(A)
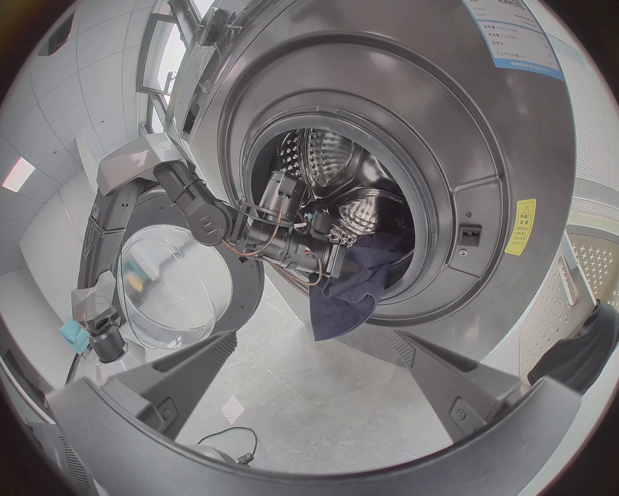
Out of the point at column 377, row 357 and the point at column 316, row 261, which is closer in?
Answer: point at column 316, row 261
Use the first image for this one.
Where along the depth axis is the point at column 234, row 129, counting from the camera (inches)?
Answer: 8.4
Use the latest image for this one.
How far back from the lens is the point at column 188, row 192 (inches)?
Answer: 7.2
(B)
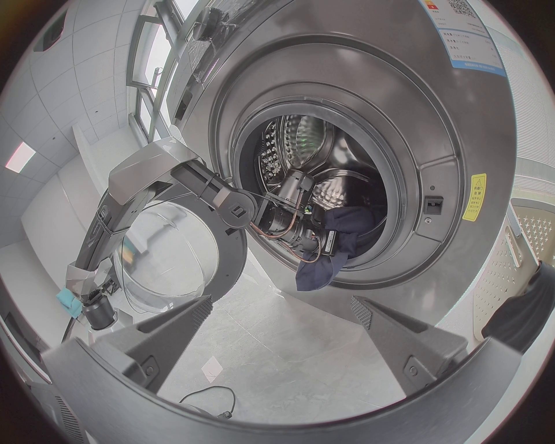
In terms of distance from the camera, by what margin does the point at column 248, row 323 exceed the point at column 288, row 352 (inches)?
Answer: 6.2
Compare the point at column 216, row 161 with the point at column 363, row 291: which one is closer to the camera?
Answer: point at column 363, row 291
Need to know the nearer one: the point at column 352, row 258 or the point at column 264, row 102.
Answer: point at column 264, row 102
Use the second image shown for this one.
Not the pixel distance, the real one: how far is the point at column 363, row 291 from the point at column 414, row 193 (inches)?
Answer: 9.3
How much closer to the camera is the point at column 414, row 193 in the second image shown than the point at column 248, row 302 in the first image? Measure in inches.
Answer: 11.4
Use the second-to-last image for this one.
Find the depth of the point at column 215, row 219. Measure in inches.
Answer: 7.6
